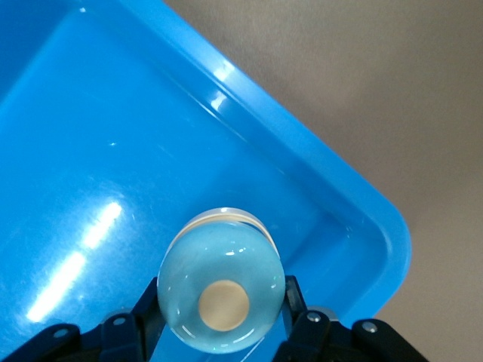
How much is the width of the light blue bell?
56 mm
How far from the camera would you say the light blue bell is?
116 mm
